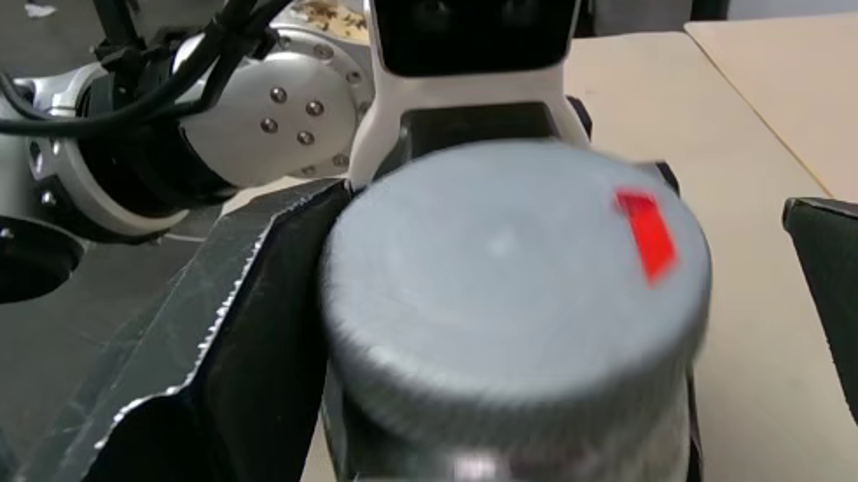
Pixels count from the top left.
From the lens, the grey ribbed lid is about 3.0 inches away.
